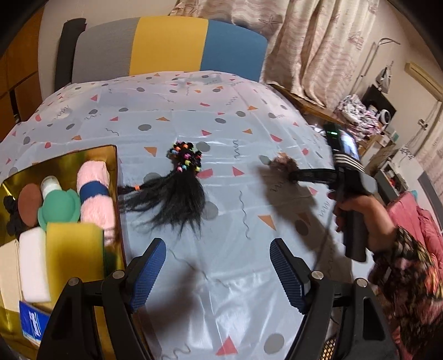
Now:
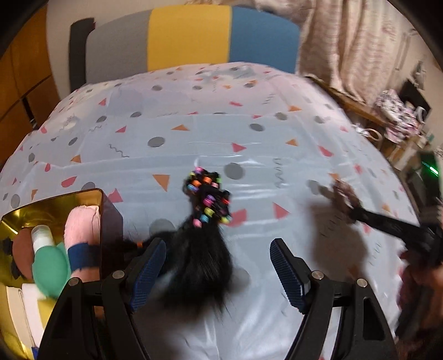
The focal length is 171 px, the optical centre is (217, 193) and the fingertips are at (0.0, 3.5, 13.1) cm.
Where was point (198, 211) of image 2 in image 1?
[179, 164]
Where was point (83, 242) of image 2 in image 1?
[95, 181]
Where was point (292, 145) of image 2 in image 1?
[248, 133]
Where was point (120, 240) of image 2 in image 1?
[121, 186]
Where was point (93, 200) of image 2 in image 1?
[101, 156]
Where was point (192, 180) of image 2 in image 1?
[174, 147]
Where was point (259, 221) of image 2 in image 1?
[222, 176]
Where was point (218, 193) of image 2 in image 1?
[193, 154]
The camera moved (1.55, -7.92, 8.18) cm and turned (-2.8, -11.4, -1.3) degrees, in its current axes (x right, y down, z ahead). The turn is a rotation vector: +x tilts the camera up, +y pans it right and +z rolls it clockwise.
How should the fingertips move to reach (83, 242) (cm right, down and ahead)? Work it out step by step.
Same point in image 1: (95, 181)
Lens distortion: too large to triangulate
Depth ≈ 12.8 cm
Right of the camera ≈ -13.6 cm
Down from the camera ≈ 4.9 cm
From the fingertips = (right, down, depth) − fingertips = (-13.6, 4.9, 12.8) − (0.0, 3.5, 13.1) = (-13.6, 1.4, -0.3) cm
Between the fingers? no
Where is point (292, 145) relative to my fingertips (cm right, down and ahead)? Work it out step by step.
Same point in image 1: (248, 133)
Lens distortion: significant, but it mostly cancels in the depth
Corrected for the turn = (248, 133) rotated by (2.8, 11.4, 1.3) degrees = (288, 121)
Shift in y = 121 − 145 = -24 px
Pixels from centre = 121 − 193 = -72 px
Depth = (focal length × move down − pixels from centre × move ahead) ÷ shift = (171 × (-7.92) − (-72) × 8.18) ÷ (-24) = (-1354.32 − (-588.96)) ÷ (-24) = -765.36 ÷ (-24) = 31.9 cm
Right of the camera ≈ 15.4 cm
Down from the camera ≈ -10.0 cm
From the fingertips = (right, down, depth) − fingertips = (15.4, -10.0, 31.9) − (0.0, 3.5, 13.1) = (15.4, -13.5, 18.8) cm
Between the fingers? no
